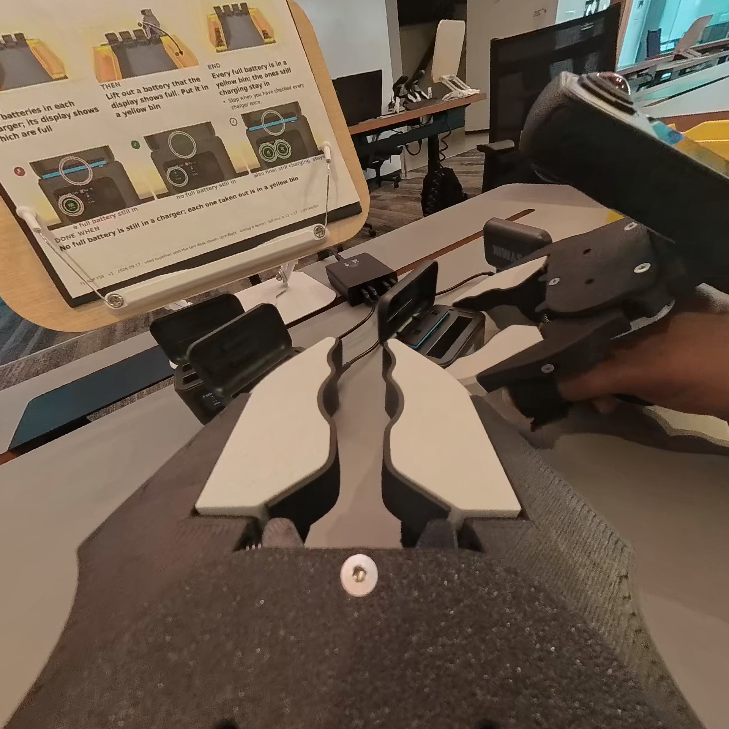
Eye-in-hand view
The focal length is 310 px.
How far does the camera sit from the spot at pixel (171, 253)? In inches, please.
11.0in
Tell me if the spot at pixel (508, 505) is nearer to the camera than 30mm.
no
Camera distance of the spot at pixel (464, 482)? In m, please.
0.068m
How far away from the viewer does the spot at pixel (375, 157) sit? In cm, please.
409.6cm
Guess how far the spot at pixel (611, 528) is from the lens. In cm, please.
15.5cm
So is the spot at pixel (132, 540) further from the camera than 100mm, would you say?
no
